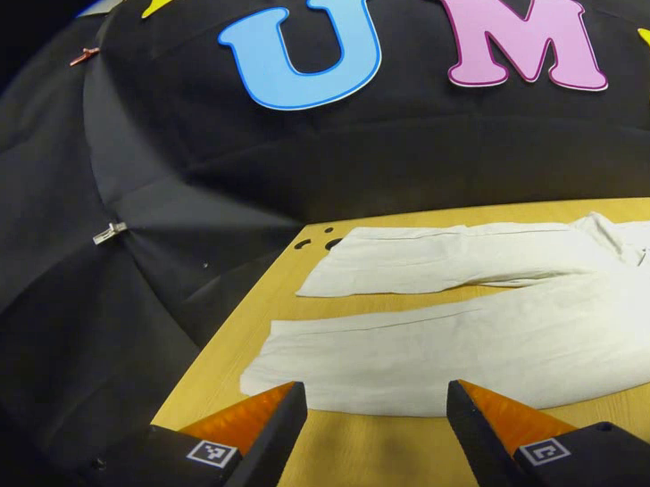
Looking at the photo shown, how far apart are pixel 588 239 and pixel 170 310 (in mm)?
966

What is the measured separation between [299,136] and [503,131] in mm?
405

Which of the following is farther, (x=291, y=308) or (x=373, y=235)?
(x=373, y=235)

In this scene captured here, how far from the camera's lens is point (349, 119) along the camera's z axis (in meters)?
0.50

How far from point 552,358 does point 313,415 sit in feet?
0.87

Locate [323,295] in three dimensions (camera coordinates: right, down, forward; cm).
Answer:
(-0.4, 9.7, 46.2)

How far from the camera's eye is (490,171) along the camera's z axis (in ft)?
1.64

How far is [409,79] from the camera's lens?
41.5 cm

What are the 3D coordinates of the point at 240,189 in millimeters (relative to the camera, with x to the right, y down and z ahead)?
(-216, -154, 689)

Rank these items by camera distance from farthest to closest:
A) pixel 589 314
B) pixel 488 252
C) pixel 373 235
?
pixel 373 235
pixel 488 252
pixel 589 314

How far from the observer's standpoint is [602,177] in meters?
0.40

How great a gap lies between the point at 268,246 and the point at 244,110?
0.41m

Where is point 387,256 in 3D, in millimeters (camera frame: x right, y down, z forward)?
(115, 27, 515)

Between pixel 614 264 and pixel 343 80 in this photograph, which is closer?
pixel 614 264

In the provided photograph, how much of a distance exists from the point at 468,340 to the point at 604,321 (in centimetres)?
18.2

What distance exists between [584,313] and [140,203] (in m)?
0.93

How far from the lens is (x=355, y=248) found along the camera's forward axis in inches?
22.55

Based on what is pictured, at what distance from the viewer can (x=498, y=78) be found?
0.36 metres

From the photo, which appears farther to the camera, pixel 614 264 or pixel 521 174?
pixel 521 174

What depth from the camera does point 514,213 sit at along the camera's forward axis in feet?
1.68

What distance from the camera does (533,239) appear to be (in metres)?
0.40

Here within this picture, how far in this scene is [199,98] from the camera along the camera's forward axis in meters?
0.53

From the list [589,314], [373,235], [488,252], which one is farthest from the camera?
[373,235]
